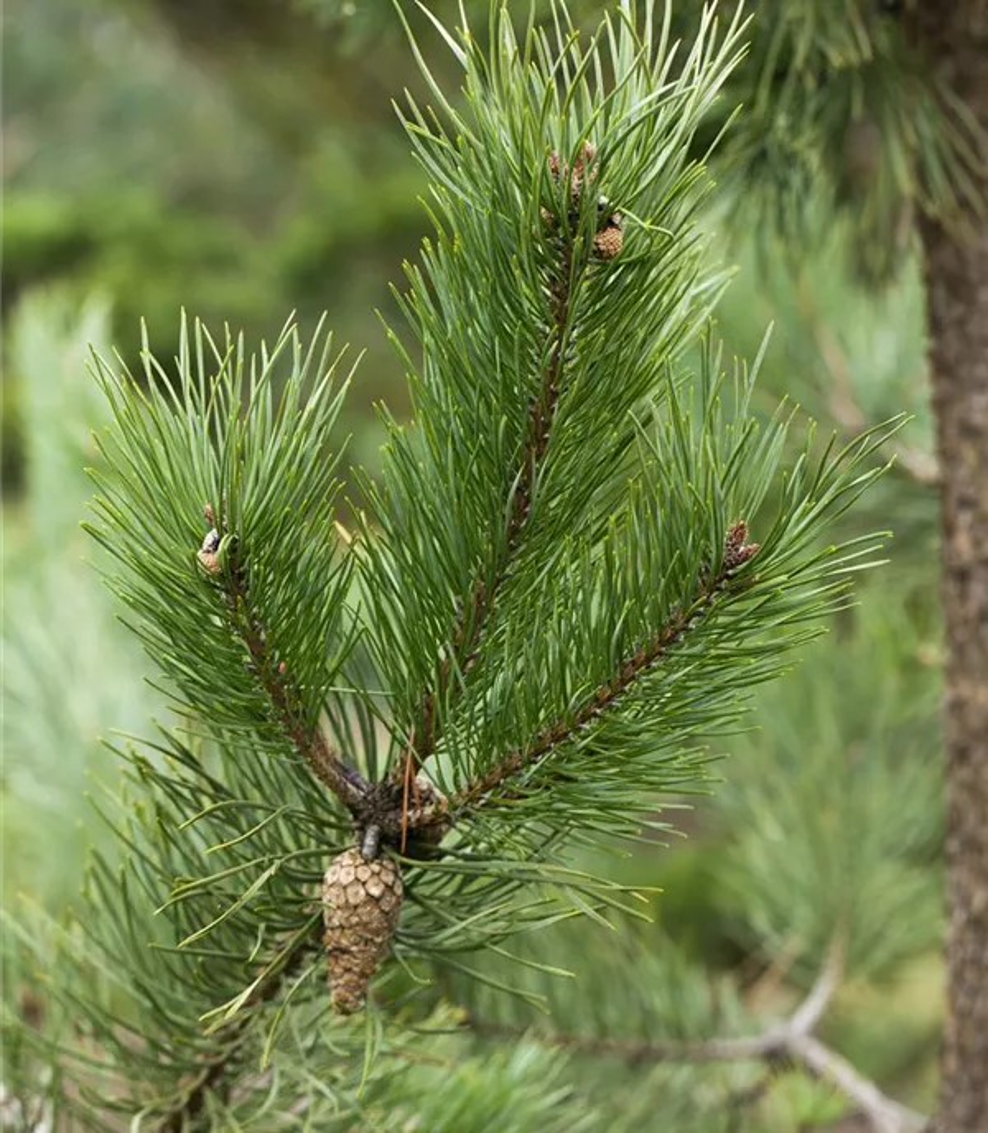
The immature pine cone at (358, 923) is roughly 20 millimetres across.
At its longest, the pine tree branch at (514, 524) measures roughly 155 millimetres.
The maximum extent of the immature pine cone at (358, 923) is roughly 43 millimetres.
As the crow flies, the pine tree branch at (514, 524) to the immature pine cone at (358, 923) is 115 millimetres.
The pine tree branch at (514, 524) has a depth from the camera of 493 millimetres.
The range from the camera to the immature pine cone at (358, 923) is 503 millimetres.
